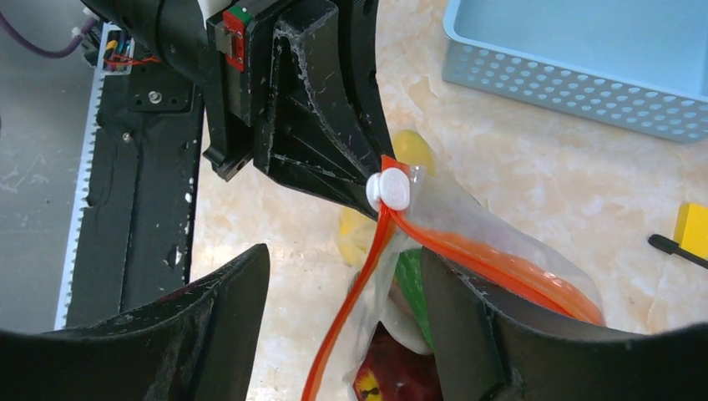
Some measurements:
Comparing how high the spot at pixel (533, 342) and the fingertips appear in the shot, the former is lower.
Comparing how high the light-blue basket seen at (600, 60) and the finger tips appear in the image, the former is higher.
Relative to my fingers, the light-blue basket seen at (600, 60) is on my right.
